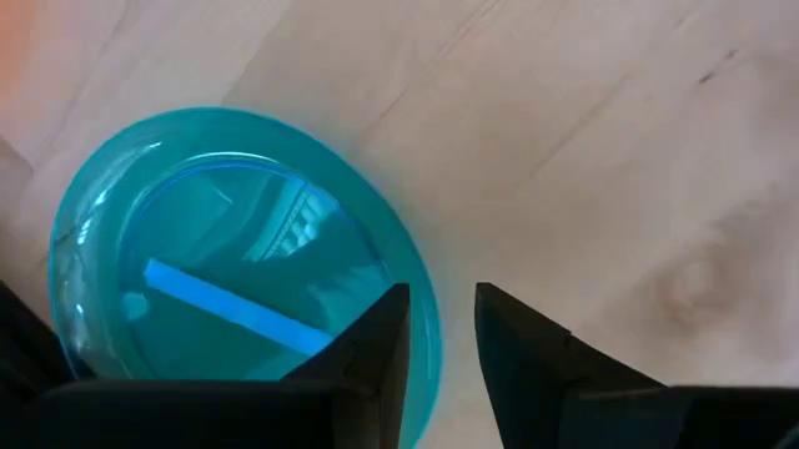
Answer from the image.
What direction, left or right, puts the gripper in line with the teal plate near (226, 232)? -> left
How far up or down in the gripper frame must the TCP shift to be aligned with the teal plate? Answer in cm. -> up by 0.4
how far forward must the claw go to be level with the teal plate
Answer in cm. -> 3.9
